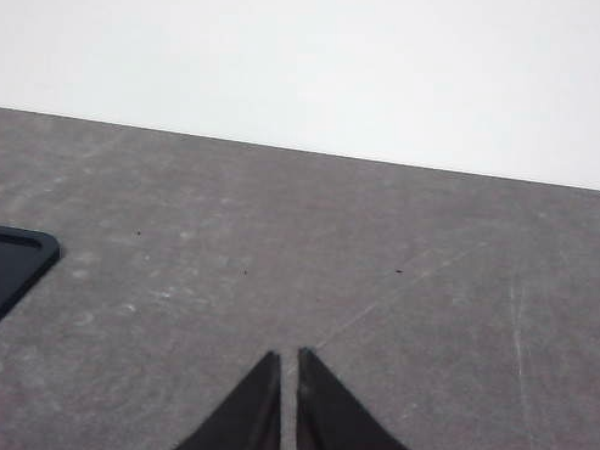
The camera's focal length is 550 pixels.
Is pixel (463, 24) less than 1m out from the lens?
yes

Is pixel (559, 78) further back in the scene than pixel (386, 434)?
yes

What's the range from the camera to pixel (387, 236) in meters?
0.526m

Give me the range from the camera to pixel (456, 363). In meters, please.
0.365m

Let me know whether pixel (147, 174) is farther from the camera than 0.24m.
yes

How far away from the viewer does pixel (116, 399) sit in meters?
0.300m

